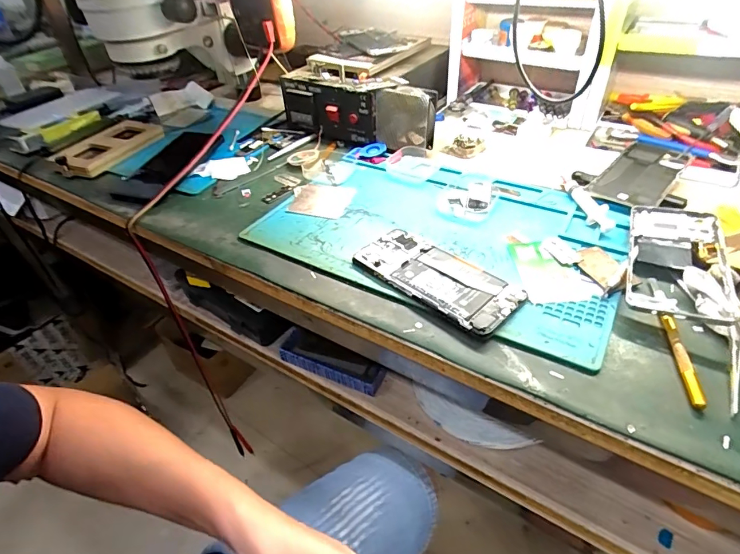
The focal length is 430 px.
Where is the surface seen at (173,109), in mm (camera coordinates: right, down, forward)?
(-352, -301, 775)

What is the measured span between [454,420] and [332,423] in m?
0.699

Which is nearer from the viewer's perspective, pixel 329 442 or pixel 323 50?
pixel 323 50

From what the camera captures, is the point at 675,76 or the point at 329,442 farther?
the point at 329,442

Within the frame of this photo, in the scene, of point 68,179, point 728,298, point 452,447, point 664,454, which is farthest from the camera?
point 68,179

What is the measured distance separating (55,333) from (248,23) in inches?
41.25

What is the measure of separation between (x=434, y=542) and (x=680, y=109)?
900 millimetres

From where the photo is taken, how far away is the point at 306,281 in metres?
0.429

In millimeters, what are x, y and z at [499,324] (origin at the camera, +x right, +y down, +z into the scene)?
(109, 40, 364)

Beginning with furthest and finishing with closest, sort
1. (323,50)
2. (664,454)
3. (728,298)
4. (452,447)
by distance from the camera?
(323,50), (452,447), (728,298), (664,454)

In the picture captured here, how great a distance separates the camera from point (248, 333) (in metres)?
0.561

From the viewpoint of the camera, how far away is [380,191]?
543mm

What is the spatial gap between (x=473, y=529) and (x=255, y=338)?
2.368 ft

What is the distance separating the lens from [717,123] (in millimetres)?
558

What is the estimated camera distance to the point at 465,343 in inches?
14.09

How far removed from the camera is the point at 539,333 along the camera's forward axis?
35.7 centimetres

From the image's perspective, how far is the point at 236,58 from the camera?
67.1 cm

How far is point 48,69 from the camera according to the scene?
0.908m

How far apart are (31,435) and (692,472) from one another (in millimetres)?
484

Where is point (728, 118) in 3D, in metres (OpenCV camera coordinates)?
(0.457, -0.202, 0.551)

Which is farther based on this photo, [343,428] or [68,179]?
[343,428]

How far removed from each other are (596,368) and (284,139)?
541 mm

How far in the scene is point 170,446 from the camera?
37.0 cm
